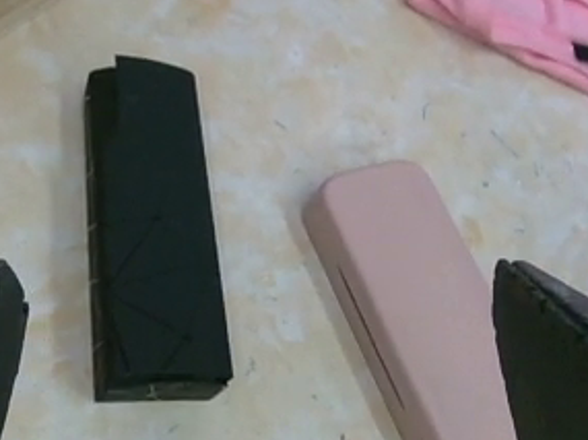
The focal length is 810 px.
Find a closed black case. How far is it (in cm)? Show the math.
Position in the image: (151, 224)
Endpoints: (150, 61), (163, 400)
Size in pixels = √((163 - 150)² + (400 - 61)²) = 339 px
Physical size ≈ 16.2 cm
Depth = focal length · physical size / size in pixels = 810 · 16.2 / 339 = 38.7 cm
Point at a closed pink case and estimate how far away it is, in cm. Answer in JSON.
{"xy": [417, 319], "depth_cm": 38.6}
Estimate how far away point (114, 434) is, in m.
0.34
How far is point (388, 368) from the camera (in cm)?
38.0
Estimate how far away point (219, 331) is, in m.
0.34
